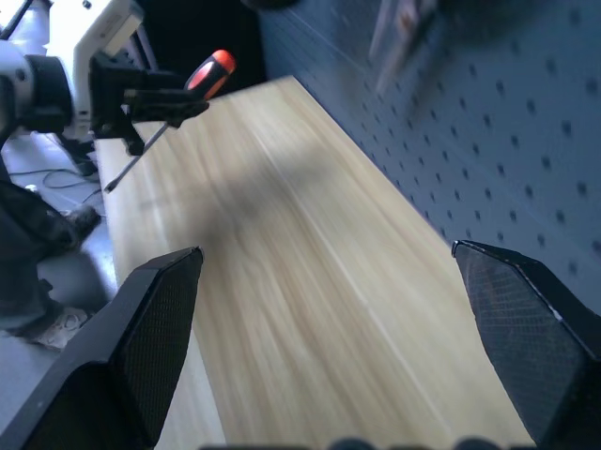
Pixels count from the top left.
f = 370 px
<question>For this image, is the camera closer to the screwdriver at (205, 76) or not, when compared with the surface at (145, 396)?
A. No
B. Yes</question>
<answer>A. No</answer>
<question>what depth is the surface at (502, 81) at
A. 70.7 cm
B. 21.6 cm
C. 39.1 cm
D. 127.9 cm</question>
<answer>B. 21.6 cm</answer>
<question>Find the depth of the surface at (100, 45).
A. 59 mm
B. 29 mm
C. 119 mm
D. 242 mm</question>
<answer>D. 242 mm</answer>
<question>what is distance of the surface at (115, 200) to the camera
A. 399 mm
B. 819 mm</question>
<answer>A. 399 mm</answer>
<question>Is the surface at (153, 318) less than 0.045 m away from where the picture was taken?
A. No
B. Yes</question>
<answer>A. No</answer>
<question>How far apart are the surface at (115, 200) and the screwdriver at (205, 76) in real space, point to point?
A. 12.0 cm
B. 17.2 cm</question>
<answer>B. 17.2 cm</answer>
